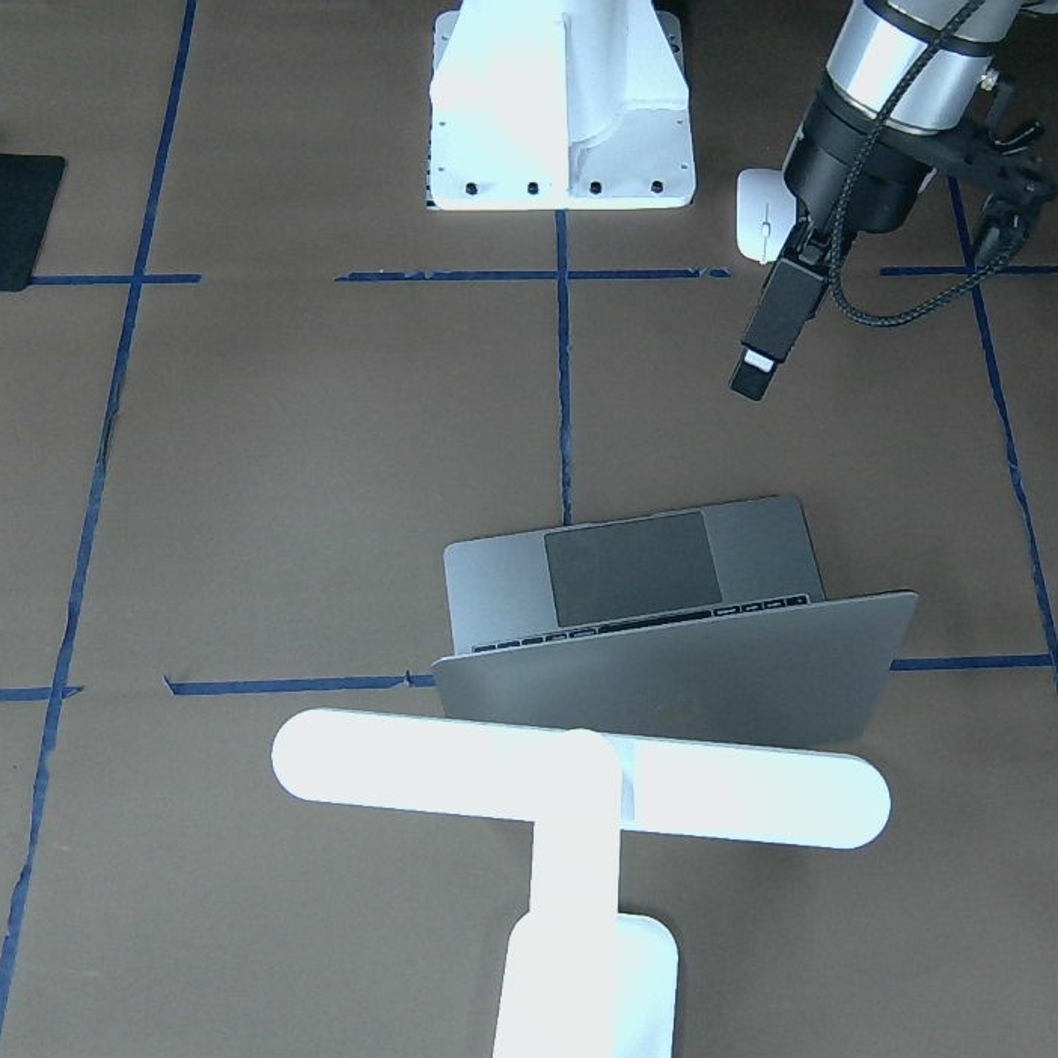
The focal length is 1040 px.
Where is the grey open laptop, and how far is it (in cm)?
(718, 630), 64.2 cm
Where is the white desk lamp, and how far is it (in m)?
(588, 998), 0.416 m
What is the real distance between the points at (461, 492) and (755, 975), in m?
0.45
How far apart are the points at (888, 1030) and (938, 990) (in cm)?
4.7
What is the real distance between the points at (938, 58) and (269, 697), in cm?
64.4
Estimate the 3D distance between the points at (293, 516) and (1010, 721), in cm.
61.8
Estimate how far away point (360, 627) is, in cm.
84.2
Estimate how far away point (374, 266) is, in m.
0.99
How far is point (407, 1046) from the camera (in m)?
0.72
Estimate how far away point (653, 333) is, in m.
0.97
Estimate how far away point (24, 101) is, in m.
1.06
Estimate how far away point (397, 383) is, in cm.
94.1
